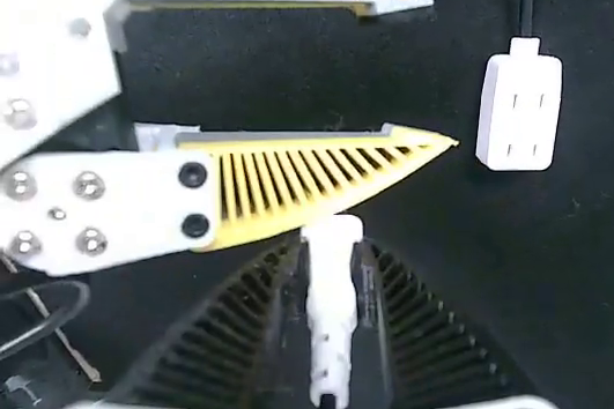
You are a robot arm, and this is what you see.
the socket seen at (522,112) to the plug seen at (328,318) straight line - 15 centimeters
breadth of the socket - 3 centimeters
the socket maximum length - 6 centimeters
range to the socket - 23 centimeters
